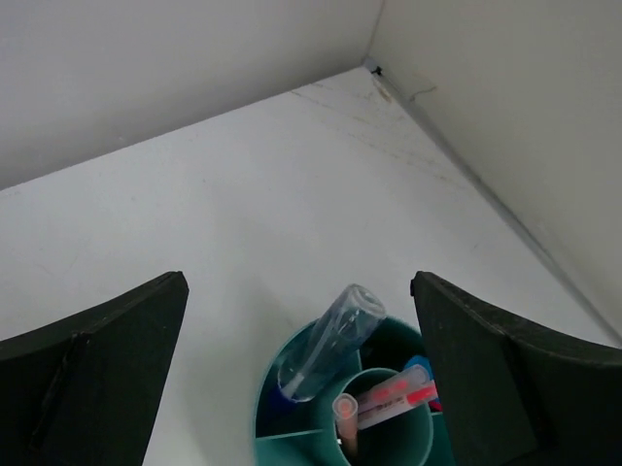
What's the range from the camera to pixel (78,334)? I'd say 85 mm.
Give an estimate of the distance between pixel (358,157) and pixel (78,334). About 411 mm, straight-line.
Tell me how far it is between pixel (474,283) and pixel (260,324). About 238 mm.
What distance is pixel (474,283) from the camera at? Approximately 417 mm.
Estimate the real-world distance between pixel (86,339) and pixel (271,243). Just about 302 mm.
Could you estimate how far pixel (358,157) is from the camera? About 464 mm.
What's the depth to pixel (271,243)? 387 mm from the camera.
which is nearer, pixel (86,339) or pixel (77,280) Pixel (86,339) sits closer.
